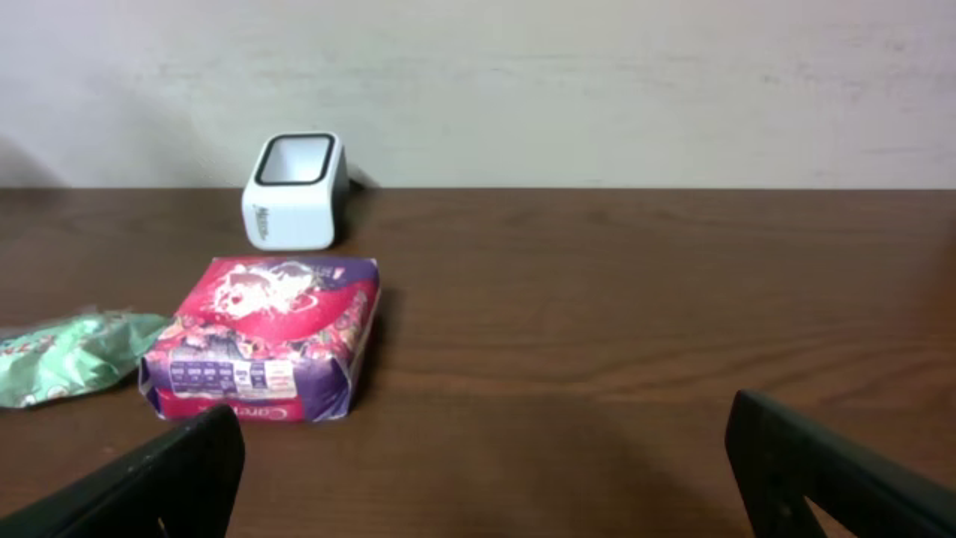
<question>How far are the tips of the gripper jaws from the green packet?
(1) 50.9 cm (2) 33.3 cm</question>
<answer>2</answer>
